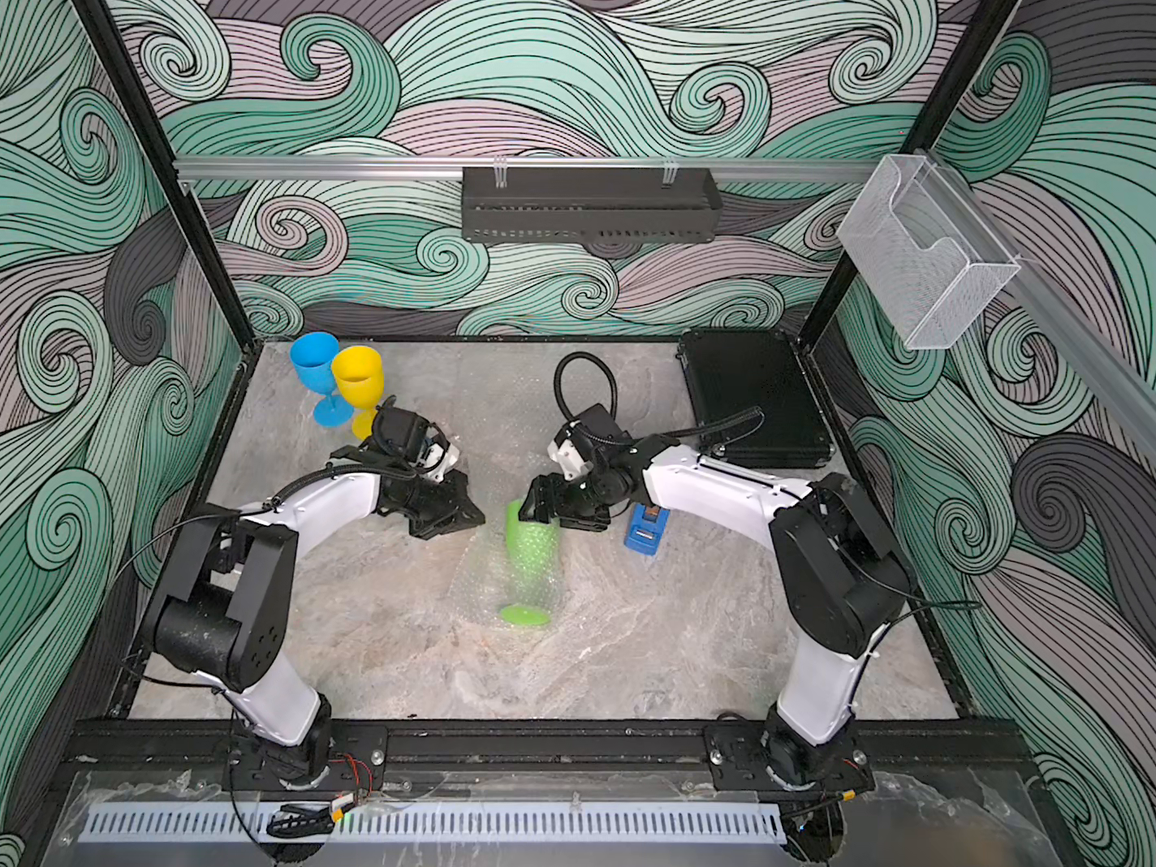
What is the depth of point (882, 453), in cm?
105.1
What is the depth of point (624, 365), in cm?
119.9
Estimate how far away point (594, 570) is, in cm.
91.7
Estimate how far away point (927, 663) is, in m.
0.828
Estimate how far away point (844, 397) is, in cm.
116.2
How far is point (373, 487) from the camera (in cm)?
65.4
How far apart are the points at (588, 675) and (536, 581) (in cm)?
14.4
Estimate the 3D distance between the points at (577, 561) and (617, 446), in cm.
26.6
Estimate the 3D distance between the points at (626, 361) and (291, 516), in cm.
82.9
